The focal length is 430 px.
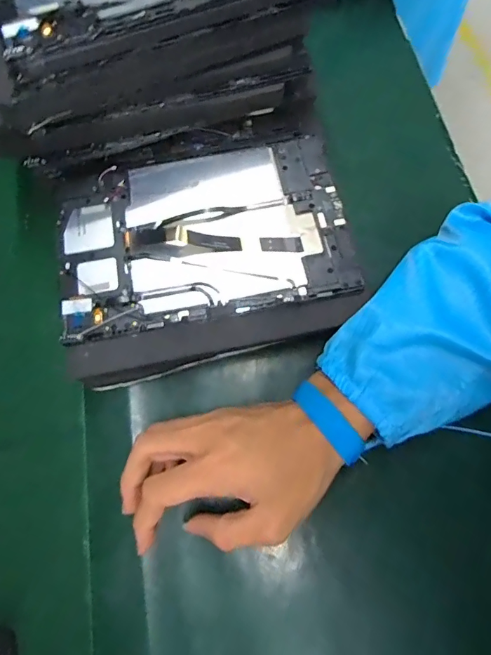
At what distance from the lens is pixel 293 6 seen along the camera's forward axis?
288 millimetres

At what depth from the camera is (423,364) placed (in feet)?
1.073

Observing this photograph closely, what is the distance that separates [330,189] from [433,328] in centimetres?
13.7

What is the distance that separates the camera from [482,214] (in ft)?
1.136

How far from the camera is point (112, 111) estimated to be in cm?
30.9

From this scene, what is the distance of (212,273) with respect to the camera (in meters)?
0.346

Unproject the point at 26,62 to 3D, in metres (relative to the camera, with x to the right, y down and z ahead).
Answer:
(-0.143, -0.172, 0.248)

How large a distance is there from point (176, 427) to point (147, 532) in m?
0.066

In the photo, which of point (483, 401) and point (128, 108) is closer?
point (128, 108)

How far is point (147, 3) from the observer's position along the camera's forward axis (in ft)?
0.851

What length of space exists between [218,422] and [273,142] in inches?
9.63

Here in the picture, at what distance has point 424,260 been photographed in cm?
34.3

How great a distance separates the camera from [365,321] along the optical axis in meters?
0.335

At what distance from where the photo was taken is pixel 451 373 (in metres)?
0.335

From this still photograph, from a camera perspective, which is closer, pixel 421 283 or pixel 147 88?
pixel 147 88

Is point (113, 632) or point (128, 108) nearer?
point (128, 108)

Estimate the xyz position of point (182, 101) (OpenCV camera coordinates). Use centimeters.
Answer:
(-5.2, -18.3, 32.0)

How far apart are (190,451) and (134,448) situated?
0.134 ft

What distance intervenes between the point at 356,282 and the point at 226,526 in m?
0.199

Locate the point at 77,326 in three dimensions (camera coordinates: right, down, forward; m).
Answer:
(-0.131, -0.003, 0.332)

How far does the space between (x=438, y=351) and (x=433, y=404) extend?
0.124ft
